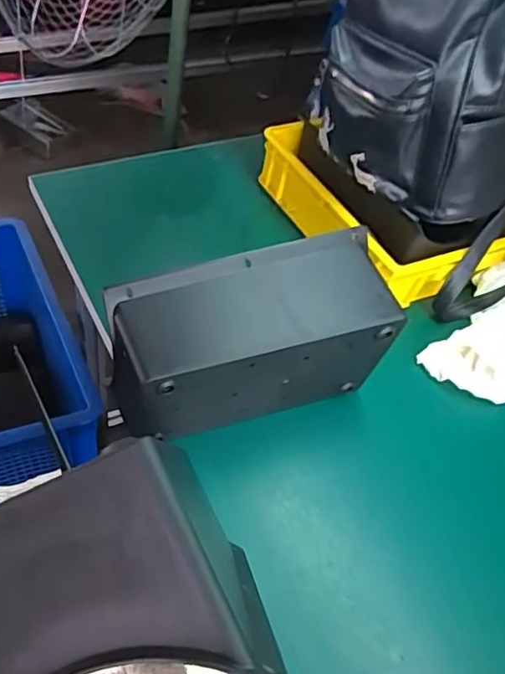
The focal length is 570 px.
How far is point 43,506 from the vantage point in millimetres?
214

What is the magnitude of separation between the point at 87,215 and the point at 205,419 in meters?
0.492

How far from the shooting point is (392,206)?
0.781 m

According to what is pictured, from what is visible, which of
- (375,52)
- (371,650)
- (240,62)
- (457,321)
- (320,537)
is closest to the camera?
(371,650)

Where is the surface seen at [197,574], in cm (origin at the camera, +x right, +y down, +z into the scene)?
(-2.2, 9.7, 21.8)

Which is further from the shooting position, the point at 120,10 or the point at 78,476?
the point at 120,10

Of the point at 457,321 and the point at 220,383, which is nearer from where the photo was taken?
the point at 220,383

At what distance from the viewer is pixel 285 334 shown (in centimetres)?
57.5

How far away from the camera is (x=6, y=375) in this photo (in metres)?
1.168

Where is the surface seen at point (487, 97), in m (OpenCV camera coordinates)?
(0.233, -0.235, 0.699)

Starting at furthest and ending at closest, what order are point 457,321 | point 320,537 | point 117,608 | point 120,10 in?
1. point 120,10
2. point 457,321
3. point 320,537
4. point 117,608

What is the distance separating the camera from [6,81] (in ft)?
6.805

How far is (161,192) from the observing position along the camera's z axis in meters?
0.969

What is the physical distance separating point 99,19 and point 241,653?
1427 millimetres

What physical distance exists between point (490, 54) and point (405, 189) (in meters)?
0.146

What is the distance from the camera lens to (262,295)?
595 mm

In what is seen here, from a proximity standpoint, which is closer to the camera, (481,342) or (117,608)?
(117,608)

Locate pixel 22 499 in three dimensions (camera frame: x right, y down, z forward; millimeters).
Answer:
(-93, 66, 213)

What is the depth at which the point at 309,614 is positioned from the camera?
0.529 metres

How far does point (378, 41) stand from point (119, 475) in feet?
2.160

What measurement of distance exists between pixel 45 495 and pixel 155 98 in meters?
2.593

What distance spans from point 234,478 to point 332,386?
0.155 m

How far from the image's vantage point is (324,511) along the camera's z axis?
622 millimetres
